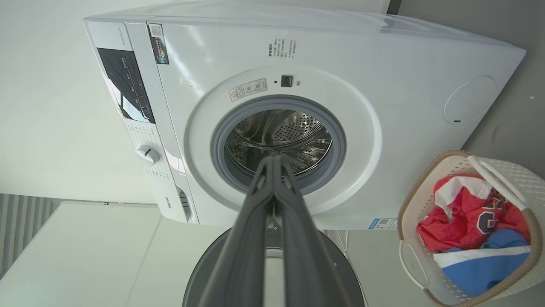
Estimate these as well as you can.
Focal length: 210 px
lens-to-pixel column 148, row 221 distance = 147.2 centimeters
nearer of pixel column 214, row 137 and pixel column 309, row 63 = Pixel column 309, row 63
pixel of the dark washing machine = No dark washing machine in this image
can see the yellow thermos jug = No
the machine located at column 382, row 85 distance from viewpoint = 40.6 centimeters
